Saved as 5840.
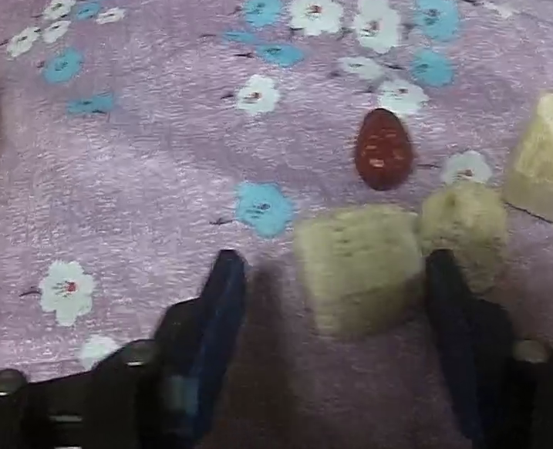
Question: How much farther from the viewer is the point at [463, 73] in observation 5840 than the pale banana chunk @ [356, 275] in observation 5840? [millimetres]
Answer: That's about 62 mm.

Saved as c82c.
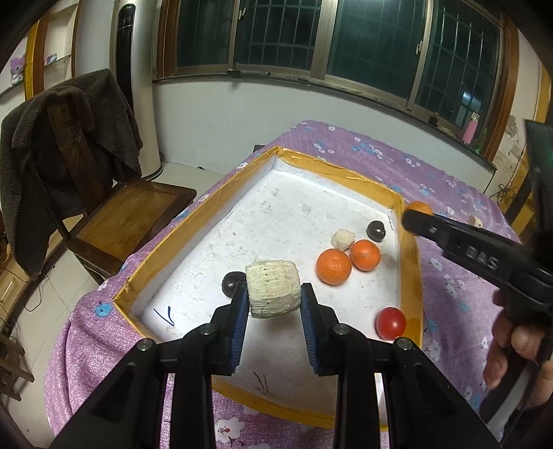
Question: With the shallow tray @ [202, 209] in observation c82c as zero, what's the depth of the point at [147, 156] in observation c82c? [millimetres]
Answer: Looks like 1262 mm.

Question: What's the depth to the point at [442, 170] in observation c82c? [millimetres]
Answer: About 1007 mm from the camera.

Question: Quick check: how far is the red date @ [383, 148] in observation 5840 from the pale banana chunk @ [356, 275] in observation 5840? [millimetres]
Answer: The distance is about 52 mm.

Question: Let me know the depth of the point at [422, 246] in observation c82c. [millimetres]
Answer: I'd say 266 mm.

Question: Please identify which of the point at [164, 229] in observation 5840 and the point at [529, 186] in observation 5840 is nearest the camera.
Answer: The point at [529, 186] in observation 5840 is nearer.

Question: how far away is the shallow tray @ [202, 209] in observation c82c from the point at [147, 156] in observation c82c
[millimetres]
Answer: Close to 1711 mm.

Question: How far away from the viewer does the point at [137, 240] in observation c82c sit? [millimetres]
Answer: That's 541 mm.

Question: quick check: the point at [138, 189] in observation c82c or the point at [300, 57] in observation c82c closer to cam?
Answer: The point at [138, 189] in observation c82c, I think.

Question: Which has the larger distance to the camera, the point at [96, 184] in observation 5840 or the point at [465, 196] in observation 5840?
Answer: The point at [96, 184] in observation 5840 is the more distant one.

